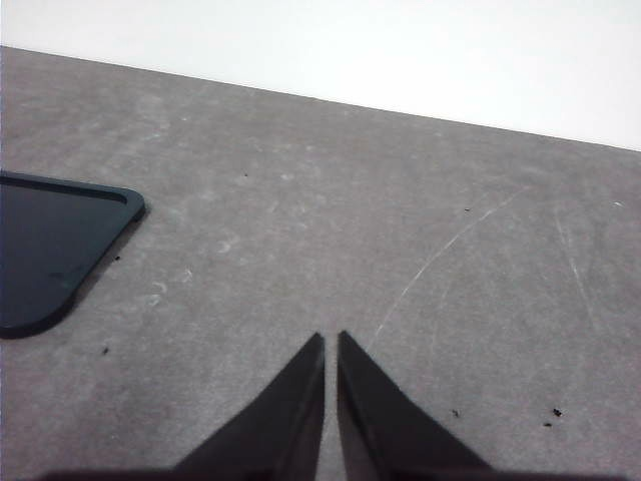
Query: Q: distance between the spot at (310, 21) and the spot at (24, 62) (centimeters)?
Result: Looks like 40 centimeters.
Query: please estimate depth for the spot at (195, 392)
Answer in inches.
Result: Approximately 9 inches.
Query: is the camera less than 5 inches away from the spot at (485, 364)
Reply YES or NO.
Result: NO.
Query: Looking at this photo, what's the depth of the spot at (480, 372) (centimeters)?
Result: I'd estimate 28 centimeters.
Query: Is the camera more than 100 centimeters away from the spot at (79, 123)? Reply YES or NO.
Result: NO.
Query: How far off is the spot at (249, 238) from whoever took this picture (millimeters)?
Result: 361 millimeters.
